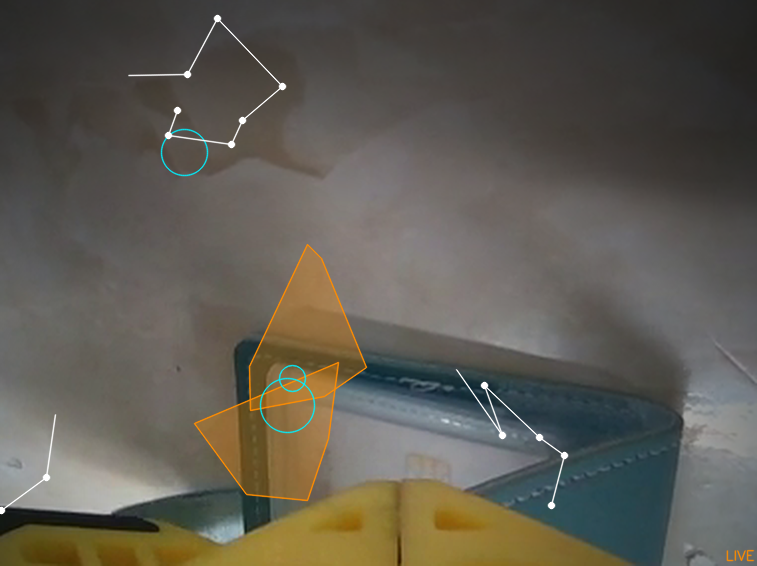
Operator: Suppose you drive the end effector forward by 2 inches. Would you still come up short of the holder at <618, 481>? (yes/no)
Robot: no
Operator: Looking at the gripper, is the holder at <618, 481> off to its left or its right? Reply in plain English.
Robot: Aligning the TCP with the holder at <618, 481> requires a shift to the right.
